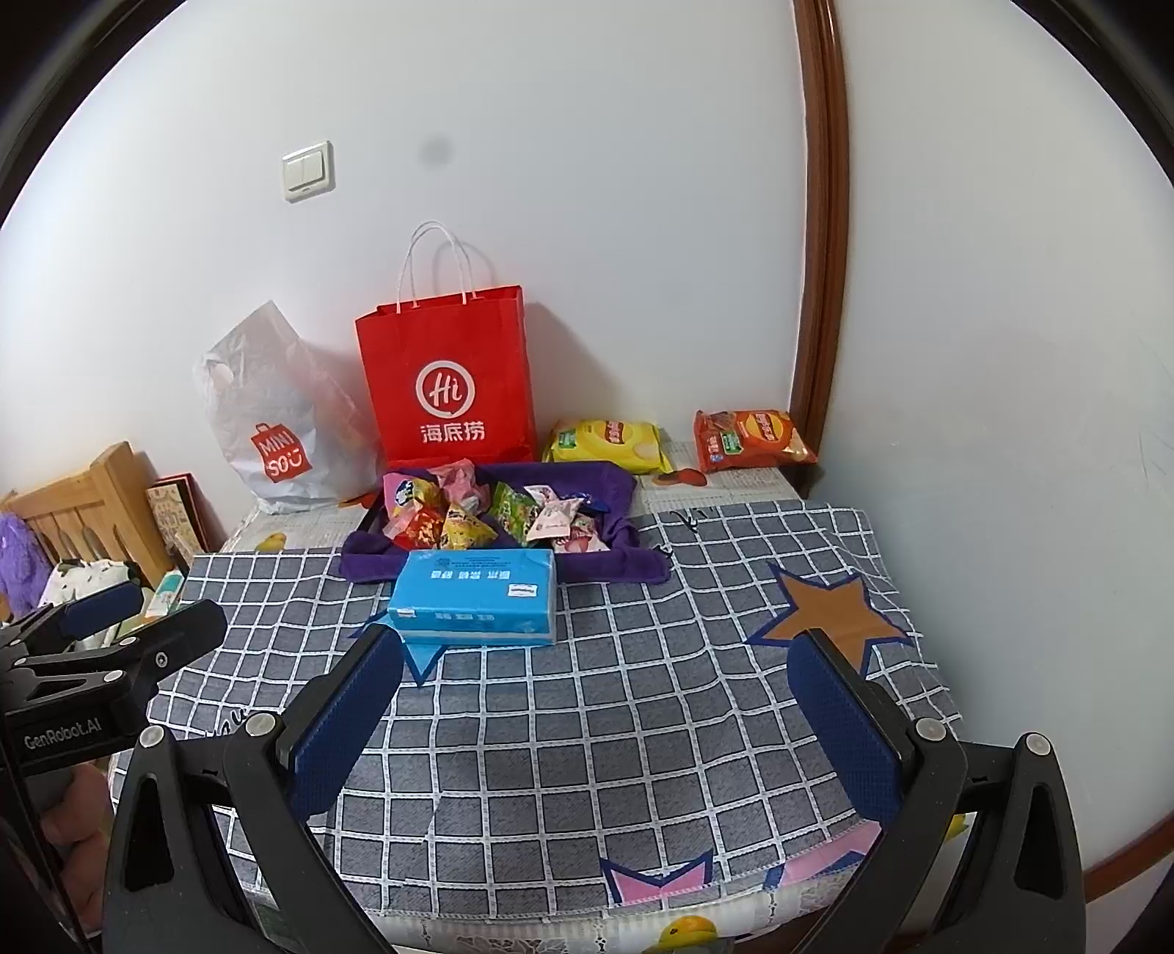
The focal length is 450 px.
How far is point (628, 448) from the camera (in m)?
0.67
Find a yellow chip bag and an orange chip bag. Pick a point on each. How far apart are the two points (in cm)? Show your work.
Yellow chip bag: pixel (629, 445), depth ≈ 67.6 cm
Orange chip bag: pixel (731, 439), depth ≈ 69.0 cm
Gap across the image ≈ 16.5 cm
Depth gap = 69.0 - 67.6 = 1.4 cm
Straight-line distance = sqrt(gap across the image^2 + depth gap^2) = sqrt(16.5^2 + 1.4^2) = 16.6 cm
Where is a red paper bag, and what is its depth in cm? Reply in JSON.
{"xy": [446, 365], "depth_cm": 56.2}
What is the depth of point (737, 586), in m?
0.47
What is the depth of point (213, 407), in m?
0.48
